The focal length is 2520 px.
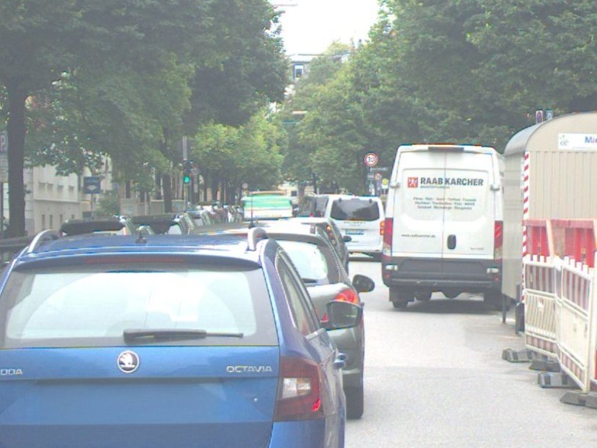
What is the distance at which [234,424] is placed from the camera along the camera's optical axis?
9971 millimetres

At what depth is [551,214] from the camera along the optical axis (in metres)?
32.4

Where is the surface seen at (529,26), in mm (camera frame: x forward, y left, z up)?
(44668, -4096, 3475)

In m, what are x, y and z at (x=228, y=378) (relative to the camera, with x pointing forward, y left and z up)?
(9.93, 0.28, -0.61)

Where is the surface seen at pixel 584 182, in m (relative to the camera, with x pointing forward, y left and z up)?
(32.40, -3.68, 0.53)

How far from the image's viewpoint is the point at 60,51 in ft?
140

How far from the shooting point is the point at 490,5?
4549 centimetres

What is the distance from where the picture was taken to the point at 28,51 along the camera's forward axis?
1709 inches

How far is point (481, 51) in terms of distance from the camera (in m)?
46.7

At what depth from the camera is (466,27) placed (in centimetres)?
4636

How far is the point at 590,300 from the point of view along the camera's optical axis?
2245cm

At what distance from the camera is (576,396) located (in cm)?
2142
